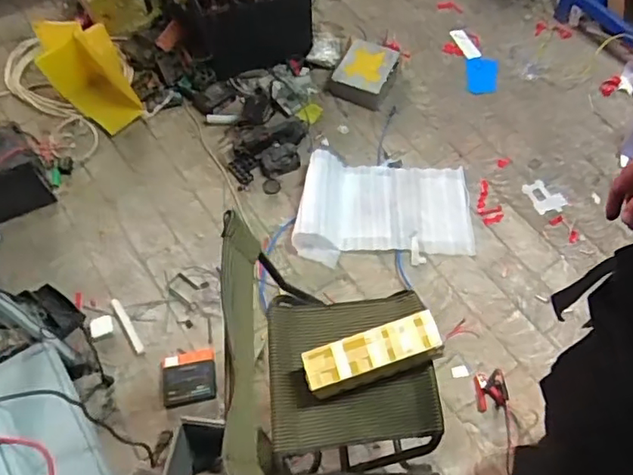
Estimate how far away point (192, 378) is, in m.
1.371
